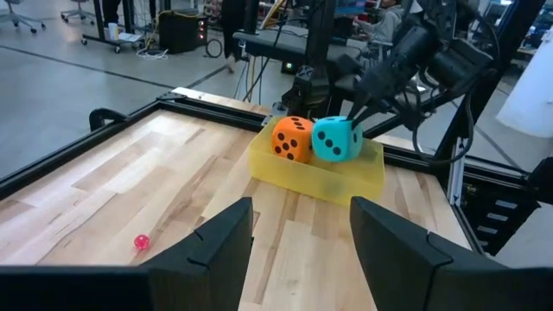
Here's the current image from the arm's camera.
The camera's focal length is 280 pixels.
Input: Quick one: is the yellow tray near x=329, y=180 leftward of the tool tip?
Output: no
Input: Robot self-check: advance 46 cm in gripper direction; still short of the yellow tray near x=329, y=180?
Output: no
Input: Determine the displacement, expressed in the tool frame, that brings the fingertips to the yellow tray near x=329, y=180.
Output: right by 7.9 cm, down by 15.4 cm, forward by 36.1 cm
